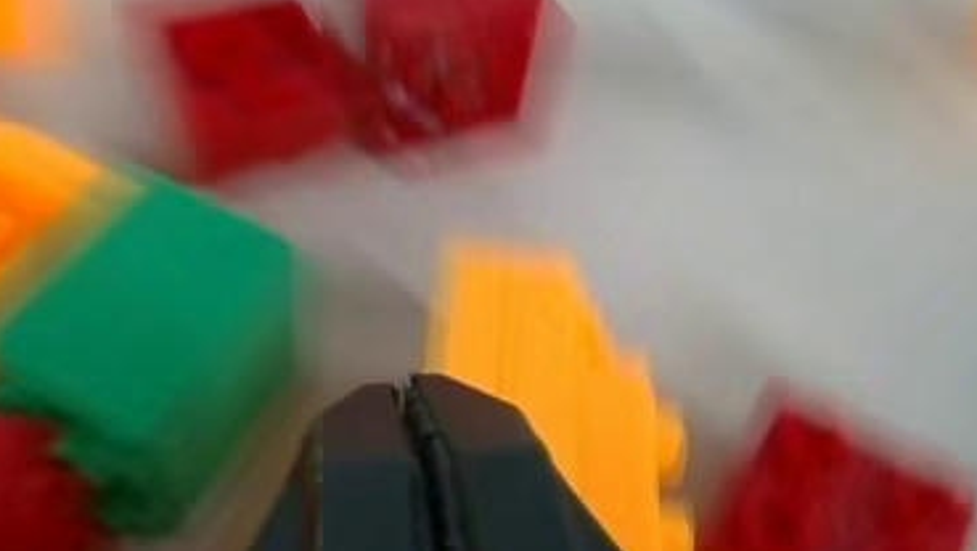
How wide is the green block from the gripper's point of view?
1.6 inches
